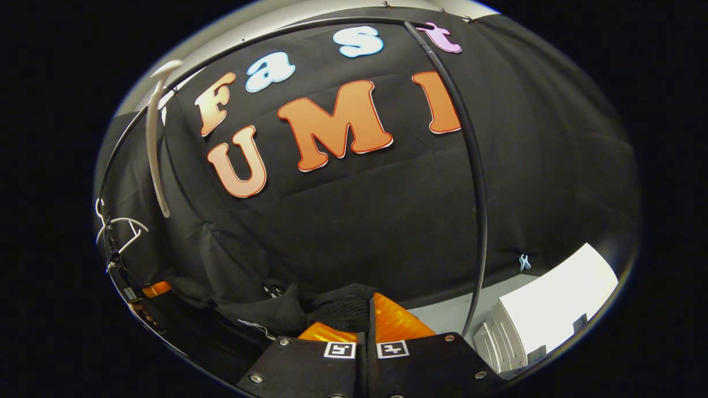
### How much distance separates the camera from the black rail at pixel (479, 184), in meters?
The black rail at pixel (479, 184) sits 0.234 meters from the camera.

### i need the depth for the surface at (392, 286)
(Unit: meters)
The surface at (392, 286) lies at roughly 0.984 meters from the camera.

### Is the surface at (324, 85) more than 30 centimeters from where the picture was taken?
Yes

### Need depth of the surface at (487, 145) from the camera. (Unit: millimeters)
The camera is separated from the surface at (487, 145) by 650 millimeters.

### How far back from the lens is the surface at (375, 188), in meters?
From the lens, the surface at (375, 188) is about 0.748 meters away.

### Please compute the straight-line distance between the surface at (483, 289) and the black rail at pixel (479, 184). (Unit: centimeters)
The distance separating the surface at (483, 289) and the black rail at pixel (479, 184) is roughly 128.1 centimeters.

